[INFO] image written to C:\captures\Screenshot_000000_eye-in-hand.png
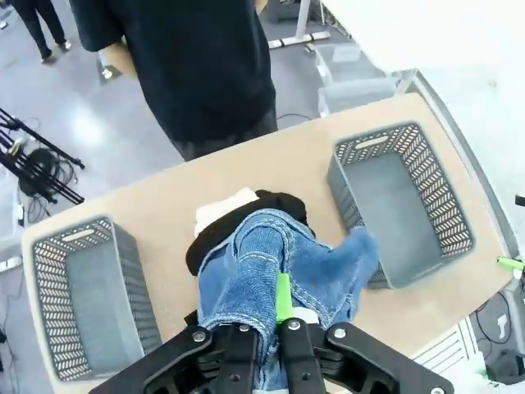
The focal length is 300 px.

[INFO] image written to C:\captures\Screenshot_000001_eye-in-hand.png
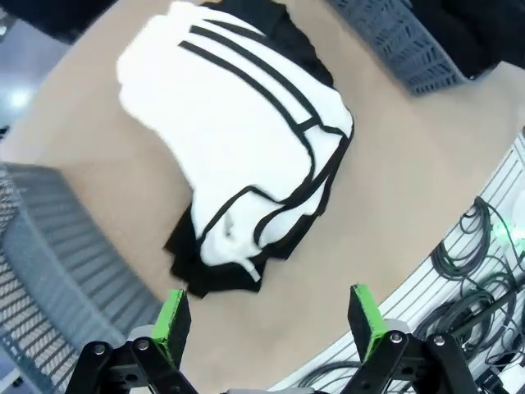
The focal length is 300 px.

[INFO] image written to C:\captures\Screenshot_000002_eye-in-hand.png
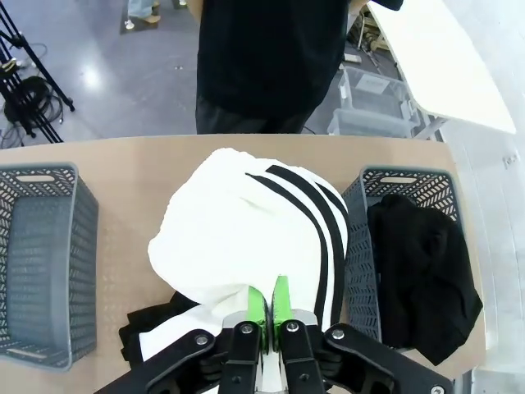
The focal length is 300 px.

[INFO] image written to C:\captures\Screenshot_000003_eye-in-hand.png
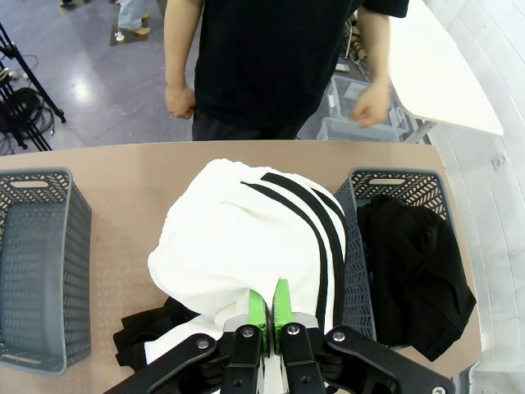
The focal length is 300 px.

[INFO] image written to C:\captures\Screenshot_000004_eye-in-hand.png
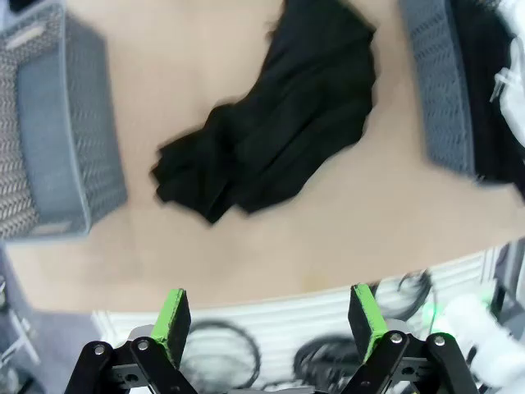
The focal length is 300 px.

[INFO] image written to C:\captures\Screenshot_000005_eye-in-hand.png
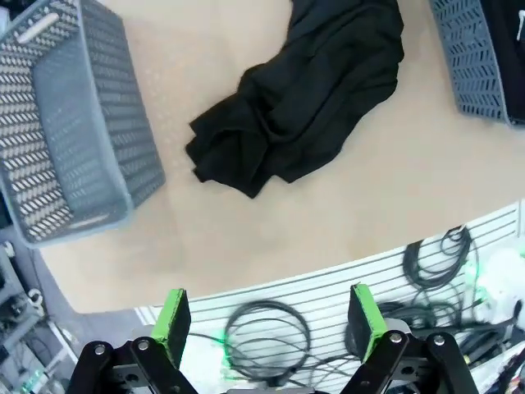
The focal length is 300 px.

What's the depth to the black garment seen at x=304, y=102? 1.0 feet
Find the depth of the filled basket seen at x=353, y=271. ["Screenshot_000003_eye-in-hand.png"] 1.5 feet
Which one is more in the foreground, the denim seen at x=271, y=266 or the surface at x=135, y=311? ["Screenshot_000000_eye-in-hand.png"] the denim seen at x=271, y=266
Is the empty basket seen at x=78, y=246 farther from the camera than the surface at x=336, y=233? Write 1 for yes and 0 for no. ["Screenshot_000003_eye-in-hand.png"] 1
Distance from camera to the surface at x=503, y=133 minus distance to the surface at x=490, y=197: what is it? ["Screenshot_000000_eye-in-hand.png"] -0.7 feet
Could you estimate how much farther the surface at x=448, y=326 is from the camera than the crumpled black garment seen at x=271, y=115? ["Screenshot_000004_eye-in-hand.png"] 0.7 feet
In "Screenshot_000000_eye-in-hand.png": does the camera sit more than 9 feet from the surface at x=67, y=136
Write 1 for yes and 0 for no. 0
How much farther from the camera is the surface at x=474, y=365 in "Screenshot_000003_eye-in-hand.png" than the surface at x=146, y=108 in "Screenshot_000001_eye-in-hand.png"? 3.1 feet
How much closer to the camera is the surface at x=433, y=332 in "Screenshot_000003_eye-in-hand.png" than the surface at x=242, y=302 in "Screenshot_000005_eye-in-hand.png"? 1.0 feet
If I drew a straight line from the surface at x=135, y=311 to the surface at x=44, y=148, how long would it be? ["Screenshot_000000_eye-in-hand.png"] 6.3 feet
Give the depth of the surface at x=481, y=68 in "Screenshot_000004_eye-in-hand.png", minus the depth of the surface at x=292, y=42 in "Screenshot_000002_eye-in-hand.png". -1.0 feet
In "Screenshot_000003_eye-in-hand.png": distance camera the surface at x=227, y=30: 1.7 feet
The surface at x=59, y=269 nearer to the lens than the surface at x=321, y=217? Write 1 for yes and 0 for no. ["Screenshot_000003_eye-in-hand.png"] 0
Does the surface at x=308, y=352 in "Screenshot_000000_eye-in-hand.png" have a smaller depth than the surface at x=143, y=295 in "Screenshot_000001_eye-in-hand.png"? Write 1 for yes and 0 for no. 1
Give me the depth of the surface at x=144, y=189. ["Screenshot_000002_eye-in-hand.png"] 1.7 feet
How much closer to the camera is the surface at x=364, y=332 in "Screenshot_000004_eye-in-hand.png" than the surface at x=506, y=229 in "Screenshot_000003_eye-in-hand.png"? 3.8 feet
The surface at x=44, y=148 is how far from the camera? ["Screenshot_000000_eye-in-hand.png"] 5.6 feet
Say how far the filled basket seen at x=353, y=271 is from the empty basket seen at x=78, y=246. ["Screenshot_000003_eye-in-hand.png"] 1.4 feet
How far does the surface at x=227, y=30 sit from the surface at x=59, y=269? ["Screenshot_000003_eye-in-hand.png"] 1.8 feet
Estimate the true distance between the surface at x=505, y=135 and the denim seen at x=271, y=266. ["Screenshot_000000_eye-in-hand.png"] 6.2 feet
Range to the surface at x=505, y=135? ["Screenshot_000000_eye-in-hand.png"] 4.3 feet
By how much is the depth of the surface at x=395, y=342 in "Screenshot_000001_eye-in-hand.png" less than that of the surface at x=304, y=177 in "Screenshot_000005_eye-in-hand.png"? 1.0 feet
